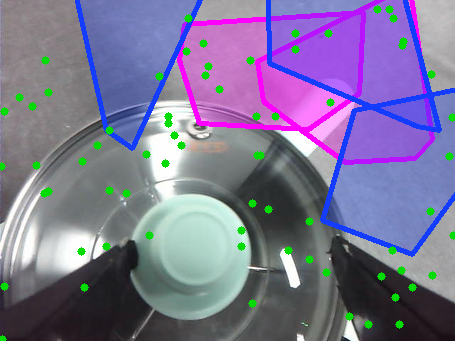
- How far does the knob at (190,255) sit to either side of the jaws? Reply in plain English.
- 0.016 m to the left or so.
